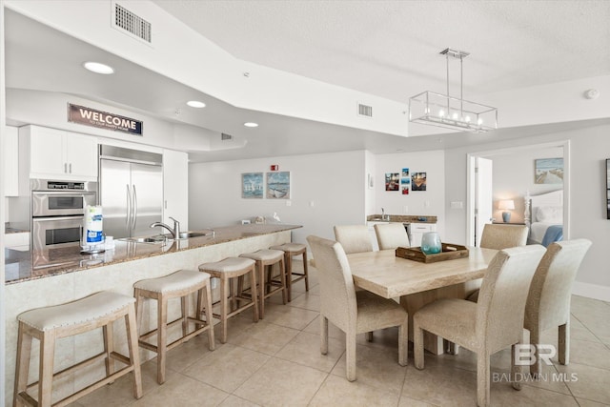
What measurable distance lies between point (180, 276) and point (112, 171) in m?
2.96

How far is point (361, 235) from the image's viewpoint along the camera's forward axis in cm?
317

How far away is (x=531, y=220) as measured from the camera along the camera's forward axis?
666 cm

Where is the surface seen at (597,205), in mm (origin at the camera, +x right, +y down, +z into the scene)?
(3684, 24, 3711)

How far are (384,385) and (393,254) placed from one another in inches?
43.9

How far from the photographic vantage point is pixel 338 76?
3246 millimetres

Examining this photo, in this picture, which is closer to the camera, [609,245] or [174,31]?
[174,31]

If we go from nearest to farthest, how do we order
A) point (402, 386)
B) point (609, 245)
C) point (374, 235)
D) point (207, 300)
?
point (402, 386)
point (207, 300)
point (609, 245)
point (374, 235)

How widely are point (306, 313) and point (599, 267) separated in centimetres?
375

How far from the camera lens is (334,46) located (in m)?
2.62

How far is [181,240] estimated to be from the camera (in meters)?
2.87

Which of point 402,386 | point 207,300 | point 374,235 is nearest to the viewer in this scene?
point 402,386

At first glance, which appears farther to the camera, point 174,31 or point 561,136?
point 561,136

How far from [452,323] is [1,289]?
235 cm

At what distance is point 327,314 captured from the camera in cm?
228

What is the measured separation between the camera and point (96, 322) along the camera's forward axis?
5.16ft

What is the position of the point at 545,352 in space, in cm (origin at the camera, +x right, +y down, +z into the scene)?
(192, 119, 235)

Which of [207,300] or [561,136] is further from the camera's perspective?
[561,136]

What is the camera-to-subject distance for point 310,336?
2664 mm

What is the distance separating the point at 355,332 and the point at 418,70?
2.64 meters

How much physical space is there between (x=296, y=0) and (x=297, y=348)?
2642 millimetres

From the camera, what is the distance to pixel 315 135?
423cm

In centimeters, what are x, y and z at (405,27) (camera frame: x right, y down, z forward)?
(80, -140, 233)
